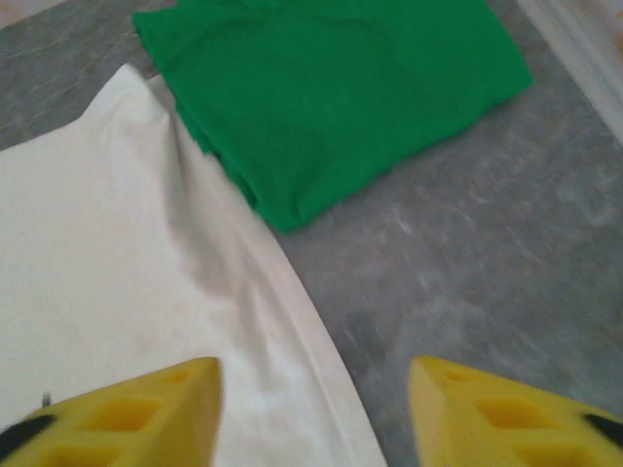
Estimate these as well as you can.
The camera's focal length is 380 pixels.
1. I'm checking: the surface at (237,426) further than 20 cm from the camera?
Yes
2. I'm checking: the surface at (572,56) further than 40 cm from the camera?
No
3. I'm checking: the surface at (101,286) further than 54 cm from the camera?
No
